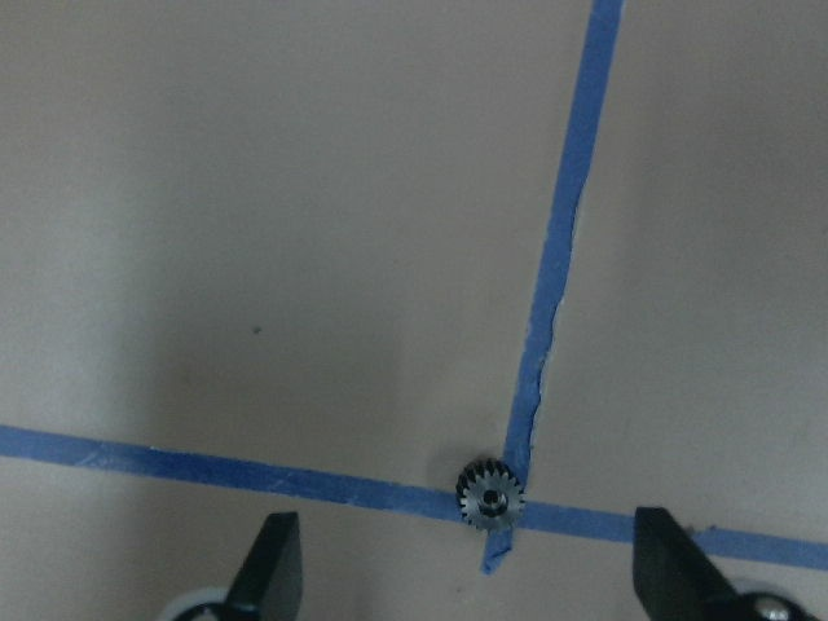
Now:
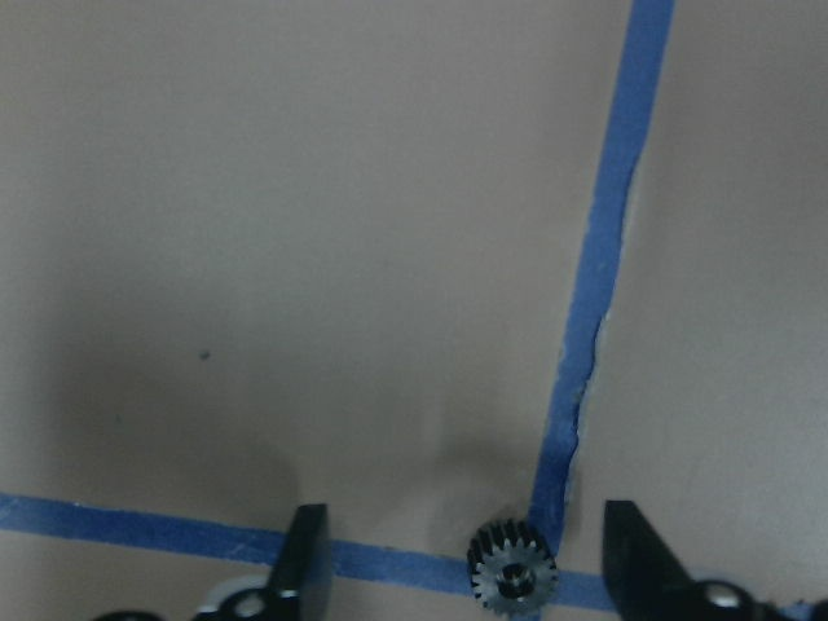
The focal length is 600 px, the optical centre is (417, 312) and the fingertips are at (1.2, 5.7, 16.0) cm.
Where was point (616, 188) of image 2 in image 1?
[567, 207]
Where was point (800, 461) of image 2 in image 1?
[708, 414]
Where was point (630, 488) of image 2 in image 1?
[581, 436]
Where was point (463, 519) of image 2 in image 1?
[453, 459]
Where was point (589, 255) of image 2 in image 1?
[548, 256]
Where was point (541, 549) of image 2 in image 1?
[512, 478]
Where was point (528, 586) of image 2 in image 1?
[503, 508]
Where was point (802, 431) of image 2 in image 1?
[709, 392]
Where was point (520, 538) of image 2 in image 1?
[496, 470]
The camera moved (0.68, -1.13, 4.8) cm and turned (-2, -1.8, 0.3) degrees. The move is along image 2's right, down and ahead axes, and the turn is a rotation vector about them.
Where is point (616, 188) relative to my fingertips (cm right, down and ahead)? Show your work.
Match in image 1: (567, 207)
Lens distortion: small
Corrected for the turn = (567, 207) rotated by (2, 1.8, -0.3) degrees = (588, 183)
Parallax in x = 588 - 616 = -28 px
Pixels from centre = 588 - 417 = 171 px
Depth = (focal length · move right - pixels from centre · move ahead) / parallax = (600 · 0.68 - 171 · 4.8) / (-28) = (408 - 820.8) / (-28) = -412.8 / (-28) = 14.7 cm
Right of the camera = (x - centre x) · depth / focal length = (616 - 417) · 14.7 / 600 = 4.9 cm
Down from the camera = (y - centre y) · depth / focal length = (188 - 312) · 14.7 / 600 = -3.0 cm
From the fingertips = (right, down, depth) - fingertips = (4.9, -3.0, 14.7) - (1.2, 5.7, 16.0) = (3.7, -8.7, -1.3) cm
Between the fingers? no
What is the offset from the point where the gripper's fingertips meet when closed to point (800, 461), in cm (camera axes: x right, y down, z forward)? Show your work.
Match in image 1: (708, 414)
Lens distortion: small
Corrected for the turn = (708, 414) rotated by (2, 1.8, -0.3) degrees = (731, 392)
Parallax in x = 731 - 800 = -69 px
Pixels from centre = 731 - 417 = 314 px
Depth = (focal length · move right - pixels from centre · move ahead) / parallax = (600 · 0.68 - 314 · 4.8) / (-69) = (408 - 1507.2) / (-69) = -1099.2 / (-69) = 15.9 cm
Right of the camera = (x - centre x) · depth / focal length = (800 - 417) · 15.9 / 600 = 10.1 cm
Down from the camera = (y - centre y) · depth / focal length = (461 - 312) · 15.9 / 600 = 3.9 cm
From the fingertips = (right, down, depth) - fingertips = (10.1, 3.9, 15.9) - (1.2, 5.7, 16.0) = (8.9, -1.8, -0.1) cm
Between the fingers? no
